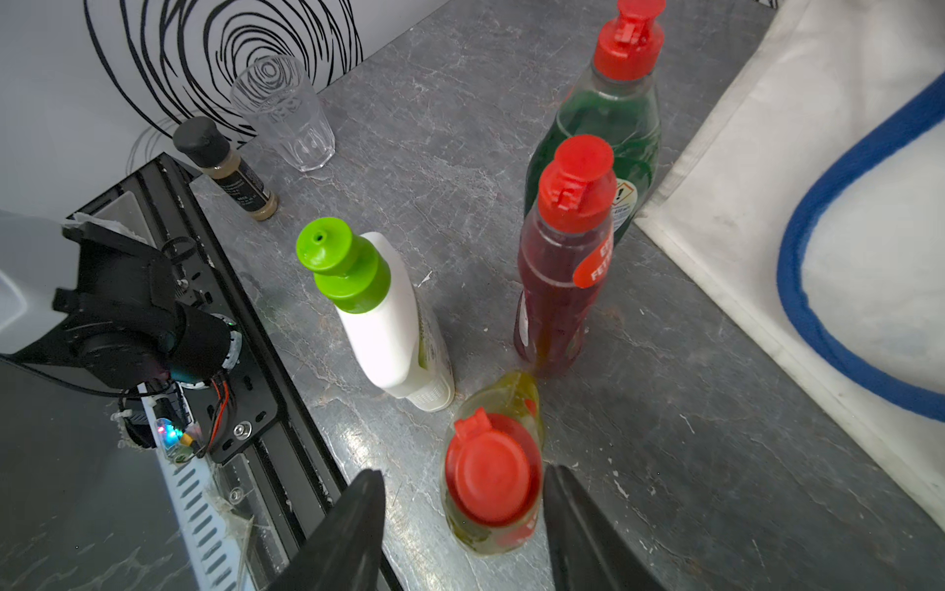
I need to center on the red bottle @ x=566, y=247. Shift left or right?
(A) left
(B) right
B

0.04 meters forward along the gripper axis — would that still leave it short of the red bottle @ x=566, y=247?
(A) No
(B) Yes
B

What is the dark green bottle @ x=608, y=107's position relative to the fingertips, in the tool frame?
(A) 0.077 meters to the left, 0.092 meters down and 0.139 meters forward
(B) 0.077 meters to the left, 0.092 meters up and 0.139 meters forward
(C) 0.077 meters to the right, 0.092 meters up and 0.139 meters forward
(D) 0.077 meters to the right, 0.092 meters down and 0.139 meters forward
C

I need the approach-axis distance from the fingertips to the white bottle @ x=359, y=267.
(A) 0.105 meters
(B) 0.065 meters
B

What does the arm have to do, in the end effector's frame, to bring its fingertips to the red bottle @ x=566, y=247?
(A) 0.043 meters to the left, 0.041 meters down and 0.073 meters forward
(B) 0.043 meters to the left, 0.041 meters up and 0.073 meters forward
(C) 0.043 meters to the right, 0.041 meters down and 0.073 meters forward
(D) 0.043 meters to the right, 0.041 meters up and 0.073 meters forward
D

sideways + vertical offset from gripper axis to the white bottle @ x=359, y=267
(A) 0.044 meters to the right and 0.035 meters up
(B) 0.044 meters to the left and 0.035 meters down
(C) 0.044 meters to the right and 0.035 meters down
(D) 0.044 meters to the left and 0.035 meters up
D

